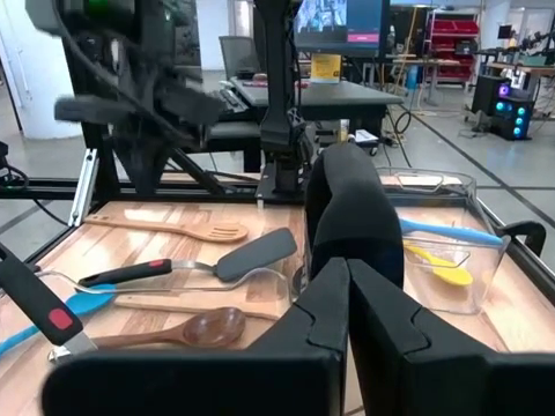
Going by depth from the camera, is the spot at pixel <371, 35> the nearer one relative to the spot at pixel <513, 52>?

Yes

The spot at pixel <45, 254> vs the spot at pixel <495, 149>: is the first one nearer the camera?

Yes

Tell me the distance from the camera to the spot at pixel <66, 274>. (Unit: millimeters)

552 mm

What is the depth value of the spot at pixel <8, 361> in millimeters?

412 mm

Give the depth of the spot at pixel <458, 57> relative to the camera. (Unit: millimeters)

4948 mm

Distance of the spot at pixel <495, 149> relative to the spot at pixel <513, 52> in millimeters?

1550 mm

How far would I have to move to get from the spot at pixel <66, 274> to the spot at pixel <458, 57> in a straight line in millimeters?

5637 mm

